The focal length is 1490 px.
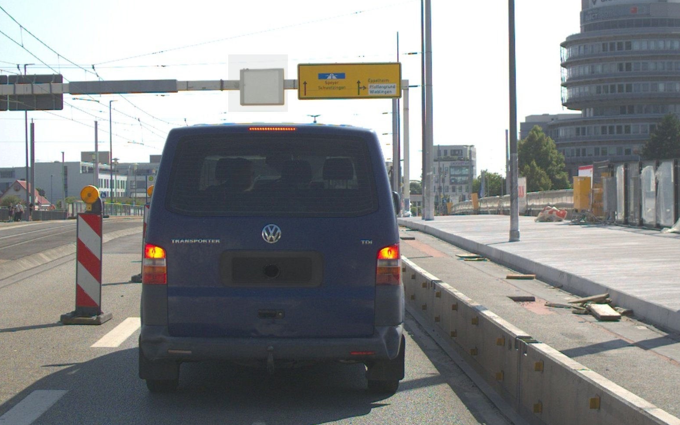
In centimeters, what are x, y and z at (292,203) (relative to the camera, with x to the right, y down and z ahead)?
(-32, -6, 1000)

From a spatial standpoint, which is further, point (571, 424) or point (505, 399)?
point (505, 399)

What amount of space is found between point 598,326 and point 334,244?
7.37 meters

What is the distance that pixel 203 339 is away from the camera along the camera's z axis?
9.97 m

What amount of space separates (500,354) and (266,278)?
7.05ft

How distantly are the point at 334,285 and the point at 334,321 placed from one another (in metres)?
0.24

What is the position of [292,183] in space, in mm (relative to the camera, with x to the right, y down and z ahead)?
(-317, -194, 9977)

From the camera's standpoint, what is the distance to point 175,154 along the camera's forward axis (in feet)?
33.2

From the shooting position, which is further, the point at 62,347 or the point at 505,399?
the point at 62,347

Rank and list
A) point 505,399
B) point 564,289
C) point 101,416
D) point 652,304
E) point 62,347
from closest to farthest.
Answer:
point 101,416 < point 505,399 < point 62,347 < point 652,304 < point 564,289

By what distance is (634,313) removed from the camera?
61.0 feet

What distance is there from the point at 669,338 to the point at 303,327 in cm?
734

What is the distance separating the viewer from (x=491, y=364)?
11.8 metres

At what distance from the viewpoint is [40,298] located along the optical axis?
19410 millimetres

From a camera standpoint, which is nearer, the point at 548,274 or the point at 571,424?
the point at 571,424

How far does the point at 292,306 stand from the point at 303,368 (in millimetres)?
439

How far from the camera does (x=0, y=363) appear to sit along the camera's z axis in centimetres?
1269

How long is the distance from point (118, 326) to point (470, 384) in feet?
18.1

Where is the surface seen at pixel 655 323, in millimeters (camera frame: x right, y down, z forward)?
(3744, 1311, 17762)

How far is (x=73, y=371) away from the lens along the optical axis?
1220cm

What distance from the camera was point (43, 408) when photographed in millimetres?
10220

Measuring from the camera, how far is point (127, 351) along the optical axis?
13.7 meters

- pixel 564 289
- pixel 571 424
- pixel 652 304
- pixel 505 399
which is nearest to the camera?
pixel 571 424
